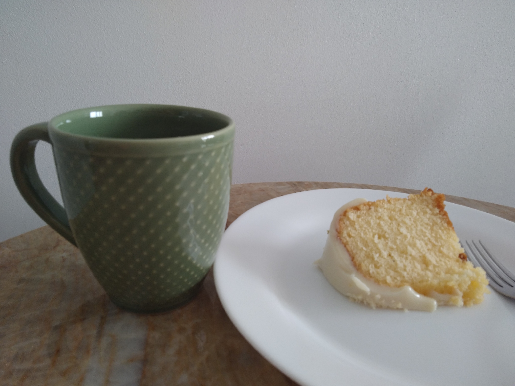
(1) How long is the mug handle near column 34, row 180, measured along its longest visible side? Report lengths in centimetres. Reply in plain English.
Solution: From one end to the other, the mug handle near column 34, row 180 is roughly 6.6 cm.
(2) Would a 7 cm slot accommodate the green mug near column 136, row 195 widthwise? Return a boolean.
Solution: false
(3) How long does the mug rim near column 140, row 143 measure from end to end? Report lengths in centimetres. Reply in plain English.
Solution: Judging from the image, the mug rim near column 140, row 143 is about 8.1 cm long.
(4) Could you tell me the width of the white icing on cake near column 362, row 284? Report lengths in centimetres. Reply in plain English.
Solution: A gripper closing on the white icing on cake near column 362, row 284 needs an opening of about 6.0 cm.
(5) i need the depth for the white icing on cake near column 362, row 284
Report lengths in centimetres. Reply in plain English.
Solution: The distance between the lens and the white icing on cake near column 362, row 284 is 25.8 cm.
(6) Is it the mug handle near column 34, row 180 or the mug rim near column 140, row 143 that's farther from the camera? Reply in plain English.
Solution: Checking the mug handle near column 34, row 180 against the mug rim near column 140, row 143, the farther from the camera turns out to be the mug handle.
